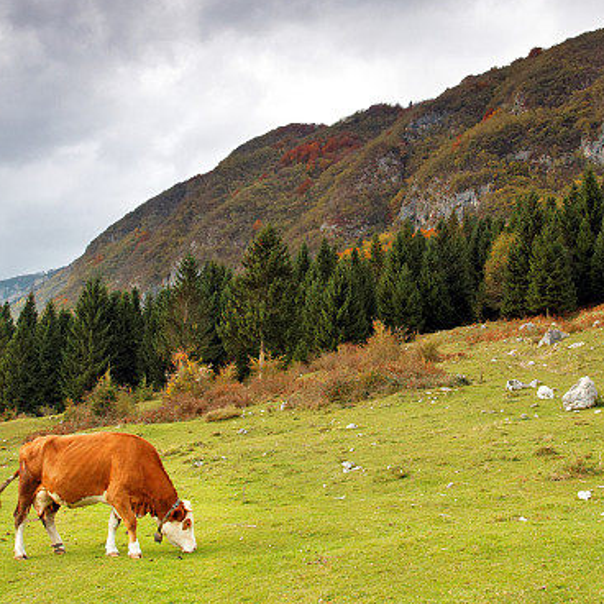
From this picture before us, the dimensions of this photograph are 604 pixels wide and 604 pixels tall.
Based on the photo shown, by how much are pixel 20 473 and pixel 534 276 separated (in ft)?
211

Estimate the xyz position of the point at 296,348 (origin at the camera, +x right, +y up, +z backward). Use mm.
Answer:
(-2, -4691, -74928)

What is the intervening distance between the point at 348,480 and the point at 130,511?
6.82m

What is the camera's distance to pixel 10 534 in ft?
51.2

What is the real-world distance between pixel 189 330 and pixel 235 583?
6823 centimetres

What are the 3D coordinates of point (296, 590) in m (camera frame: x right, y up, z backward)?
(0.03, -3.70, -9.57)

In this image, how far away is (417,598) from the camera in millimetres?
8414

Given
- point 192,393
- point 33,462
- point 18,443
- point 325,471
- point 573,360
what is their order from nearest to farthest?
point 33,462, point 325,471, point 573,360, point 18,443, point 192,393

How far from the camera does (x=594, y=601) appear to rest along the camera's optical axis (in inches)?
291

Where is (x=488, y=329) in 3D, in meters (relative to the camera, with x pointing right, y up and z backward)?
(16.46, -2.33, -58.63)

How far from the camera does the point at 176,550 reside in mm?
12693

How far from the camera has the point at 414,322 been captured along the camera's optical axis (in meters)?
77.3

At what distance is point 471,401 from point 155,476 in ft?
53.7

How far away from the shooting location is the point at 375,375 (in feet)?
107

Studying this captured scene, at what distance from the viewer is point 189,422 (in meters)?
36.1

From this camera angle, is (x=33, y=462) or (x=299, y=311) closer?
(x=33, y=462)

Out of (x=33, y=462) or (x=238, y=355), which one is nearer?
(x=33, y=462)

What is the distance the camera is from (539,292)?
70.2 m

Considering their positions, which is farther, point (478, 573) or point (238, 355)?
point (238, 355)

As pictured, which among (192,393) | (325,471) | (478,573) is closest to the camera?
(478,573)

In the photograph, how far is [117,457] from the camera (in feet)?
42.1

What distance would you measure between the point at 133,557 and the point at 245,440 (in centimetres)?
1463

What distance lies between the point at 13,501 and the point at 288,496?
27.9 ft
